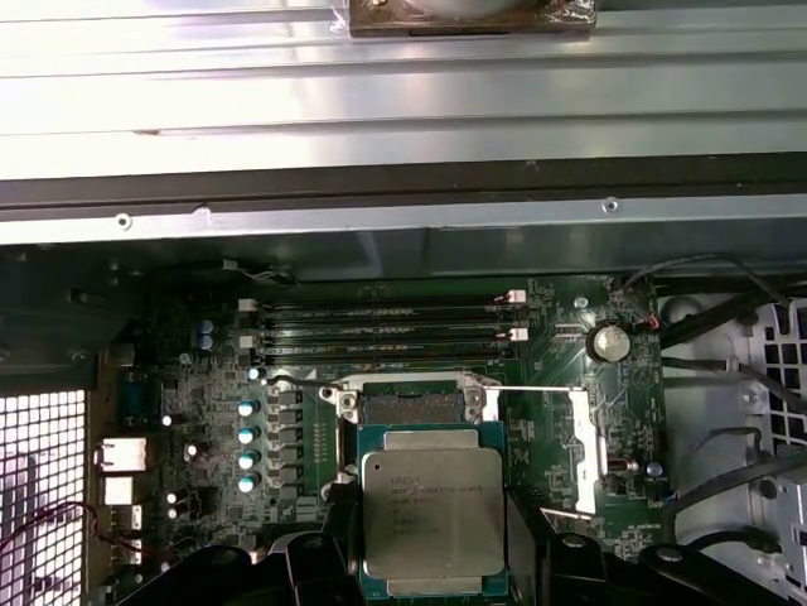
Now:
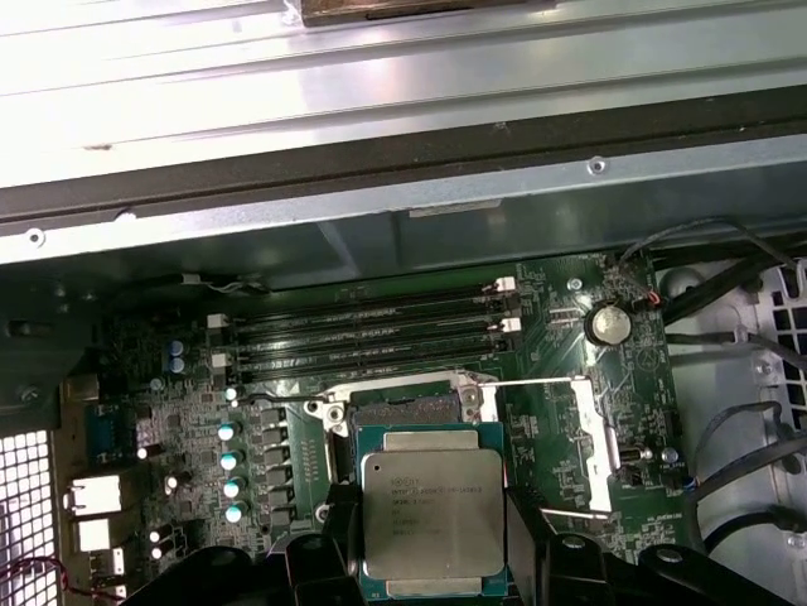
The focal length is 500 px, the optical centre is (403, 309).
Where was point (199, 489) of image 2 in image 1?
[216, 459]
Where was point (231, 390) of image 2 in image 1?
[254, 370]
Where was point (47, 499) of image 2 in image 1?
[80, 453]
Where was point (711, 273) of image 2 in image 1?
[710, 304]
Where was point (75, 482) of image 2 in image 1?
[105, 441]
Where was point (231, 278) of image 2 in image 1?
[264, 267]
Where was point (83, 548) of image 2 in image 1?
[107, 501]
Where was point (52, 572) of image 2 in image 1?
[79, 520]
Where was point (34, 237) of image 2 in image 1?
[122, 221]
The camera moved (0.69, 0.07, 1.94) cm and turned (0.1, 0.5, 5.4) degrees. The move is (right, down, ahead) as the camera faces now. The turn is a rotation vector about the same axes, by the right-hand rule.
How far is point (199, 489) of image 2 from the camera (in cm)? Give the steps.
In image 1: (216, 459)
Lens distortion: small
With the camera's turn undone = (216, 459) rotated by (-0.1, -0.5, -5.4) degrees = (226, 478)
Disparity in x = 226 - 199 = 27 px
Pixels from centre = 226 - 403 = -177 px
Depth = (focal length · move right - pixels from centre · move ahead) / disparity = (500 · 0.69 - (-177) · 1.94) / 27 = (345 - (-343.38)) / 27 = 688.38 / 27 = 25.5 cm
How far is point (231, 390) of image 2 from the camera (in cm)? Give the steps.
In image 1: (254, 370)
Lens distortion: small
With the camera's turn undone = (254, 370) rotated by (-0.1, -0.5, -5.4) degrees = (256, 385)
Disparity in x = 256 - 231 = 25 px
Pixels from centre = 256 - 403 = -147 px
Depth = (focal length · move right - pixels from centre · move ahead) / disparity = (500 · 0.69 - (-147) · 1.94) / 25 = (345 - (-285.18)) / 25 = 630.18 / 25 = 25.2 cm
